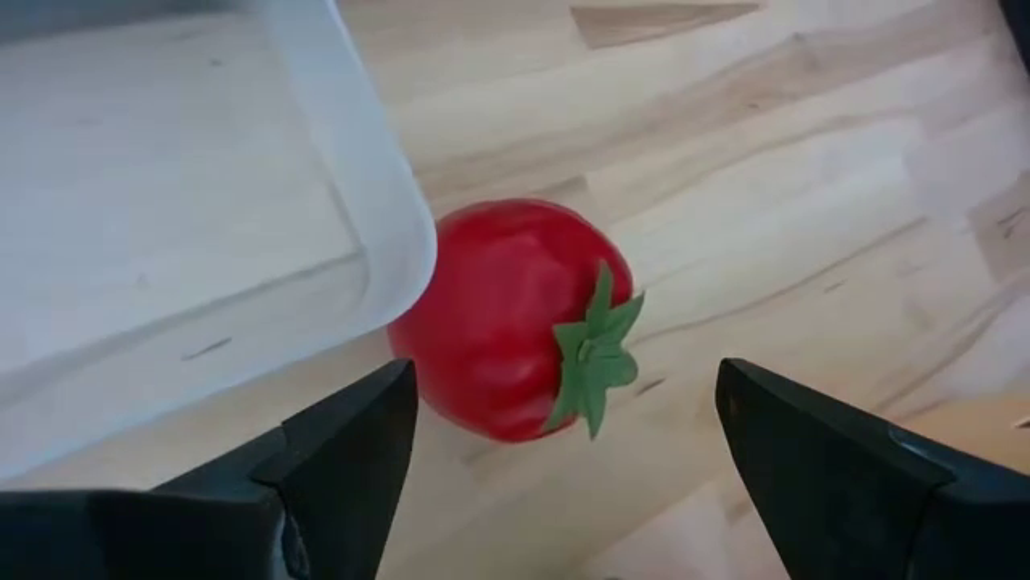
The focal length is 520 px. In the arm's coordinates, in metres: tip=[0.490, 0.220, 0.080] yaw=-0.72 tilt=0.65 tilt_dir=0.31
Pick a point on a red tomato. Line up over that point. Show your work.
Red tomato: pixel (507, 323)
Where the gripper would land: (536, 388)
Error right in the picture: about -0.007 m
Error up in the picture: about 0.016 m
Picture right, in the arm's axes = (cos(yaw), sin(yaw)) = (cos(-0.72), sin(-0.72)) = (0.752, -0.659)
Picture up, in the arm's axes = (-sin(yaw), cos(yaw)) = (0.659, 0.752)
Move = error right * picture right + error up * picture up = -0.007 * (0.752, -0.659) + 0.016 * (0.659, 0.752) = (0.005, 0.017) m
Target = tip + move = (0.490, 0.220) + (0.005, 0.017) = (0.495, 0.237) m
Length of the move = sqrt(0.005^2 + 0.017^2) = 0.018 m
Lined up before the move (within 0.02 m)? 0.018 < 0.02, so yes
